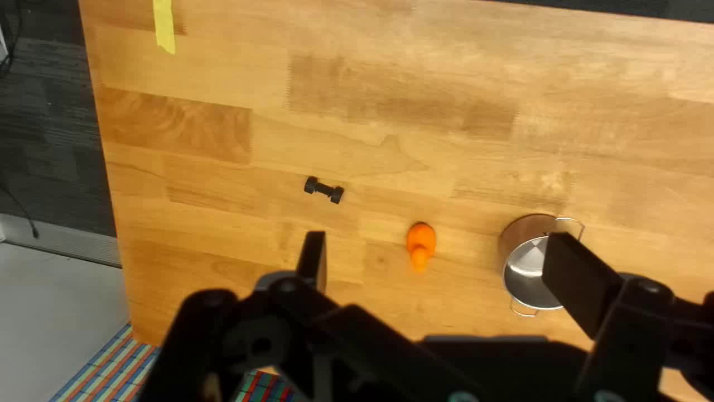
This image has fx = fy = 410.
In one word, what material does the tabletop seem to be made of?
Wood
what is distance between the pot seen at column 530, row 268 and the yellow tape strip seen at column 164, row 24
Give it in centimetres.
55.1 cm
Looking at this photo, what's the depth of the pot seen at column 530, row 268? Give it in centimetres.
52.9 cm
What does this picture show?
A wooden tabletop seen from above holds a small black dumbbell-shaped object, an orange object and a metal pot, with dark gripper parts in the foreground.
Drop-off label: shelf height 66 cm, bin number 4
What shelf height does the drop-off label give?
66 cm
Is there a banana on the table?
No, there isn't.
